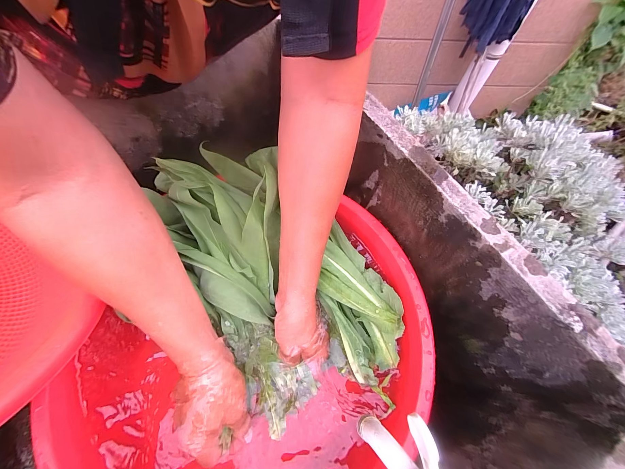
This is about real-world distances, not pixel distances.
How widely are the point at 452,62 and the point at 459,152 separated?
1.883ft

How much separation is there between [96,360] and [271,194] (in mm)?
263

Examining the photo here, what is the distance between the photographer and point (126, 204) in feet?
0.732

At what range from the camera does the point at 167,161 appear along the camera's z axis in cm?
31.1

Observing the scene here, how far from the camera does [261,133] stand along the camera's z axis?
20.11 inches

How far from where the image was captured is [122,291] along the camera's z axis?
8.72 inches

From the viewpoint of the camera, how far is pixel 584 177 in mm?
559

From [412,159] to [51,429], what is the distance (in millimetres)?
440

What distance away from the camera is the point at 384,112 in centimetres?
32.7

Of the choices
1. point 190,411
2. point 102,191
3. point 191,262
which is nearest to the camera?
point 102,191

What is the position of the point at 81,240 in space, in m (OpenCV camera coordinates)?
(-0.171, 0.005, 0.199)

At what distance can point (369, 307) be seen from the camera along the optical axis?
1.023ft

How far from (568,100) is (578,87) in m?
0.040

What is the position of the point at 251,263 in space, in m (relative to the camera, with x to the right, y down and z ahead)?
(-0.076, 0.036, 0.334)

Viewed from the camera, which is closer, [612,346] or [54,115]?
[54,115]

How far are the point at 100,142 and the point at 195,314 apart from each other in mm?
173

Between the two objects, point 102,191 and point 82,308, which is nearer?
point 102,191

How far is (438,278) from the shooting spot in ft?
1.070

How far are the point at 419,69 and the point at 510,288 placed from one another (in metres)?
0.799

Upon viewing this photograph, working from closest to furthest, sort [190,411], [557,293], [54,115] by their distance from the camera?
[54,115], [557,293], [190,411]

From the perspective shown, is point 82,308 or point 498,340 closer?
point 82,308

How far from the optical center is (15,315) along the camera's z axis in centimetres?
30.4

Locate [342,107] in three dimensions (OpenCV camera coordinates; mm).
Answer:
(27, -115, 243)
